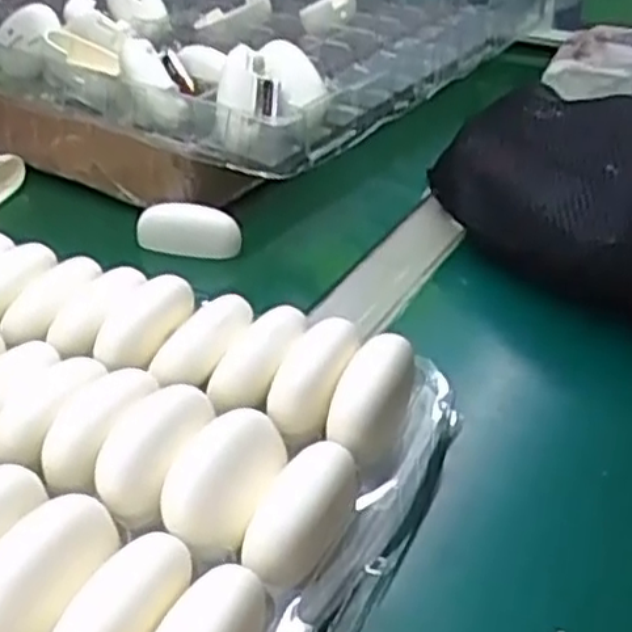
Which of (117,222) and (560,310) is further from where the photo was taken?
(117,222)

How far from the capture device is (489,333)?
54.2 centimetres

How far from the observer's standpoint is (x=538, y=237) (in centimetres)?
51.8

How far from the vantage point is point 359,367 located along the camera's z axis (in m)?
0.390

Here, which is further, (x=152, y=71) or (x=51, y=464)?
(x=152, y=71)

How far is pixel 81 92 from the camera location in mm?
610

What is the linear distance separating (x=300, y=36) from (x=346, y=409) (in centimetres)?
43.7

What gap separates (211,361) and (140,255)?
20.9 centimetres

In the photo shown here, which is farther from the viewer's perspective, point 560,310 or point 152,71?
point 152,71

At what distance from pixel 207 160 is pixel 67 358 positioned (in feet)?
0.657

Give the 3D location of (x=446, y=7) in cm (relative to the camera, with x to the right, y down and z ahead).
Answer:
(11.4, -27.2, 80.5)

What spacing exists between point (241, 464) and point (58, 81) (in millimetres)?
380

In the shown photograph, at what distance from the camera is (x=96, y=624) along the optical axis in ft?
0.911

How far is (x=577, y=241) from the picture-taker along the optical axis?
0.500 meters

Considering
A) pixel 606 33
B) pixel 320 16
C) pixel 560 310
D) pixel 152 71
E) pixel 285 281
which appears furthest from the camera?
pixel 606 33

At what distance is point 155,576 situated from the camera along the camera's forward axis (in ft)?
0.973

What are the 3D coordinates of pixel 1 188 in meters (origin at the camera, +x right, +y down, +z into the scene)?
(-0.227, -0.093, 0.626)

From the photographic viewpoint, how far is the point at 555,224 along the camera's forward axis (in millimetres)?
510

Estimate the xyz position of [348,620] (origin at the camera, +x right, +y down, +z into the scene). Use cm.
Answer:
(1.2, 11.5, 33.0)

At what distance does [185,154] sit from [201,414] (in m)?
0.250

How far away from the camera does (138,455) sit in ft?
1.110

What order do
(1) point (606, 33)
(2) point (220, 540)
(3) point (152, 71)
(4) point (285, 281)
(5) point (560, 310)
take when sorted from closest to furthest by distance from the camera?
(2) point (220, 540) → (5) point (560, 310) → (3) point (152, 71) → (4) point (285, 281) → (1) point (606, 33)

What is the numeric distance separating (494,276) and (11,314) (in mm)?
284
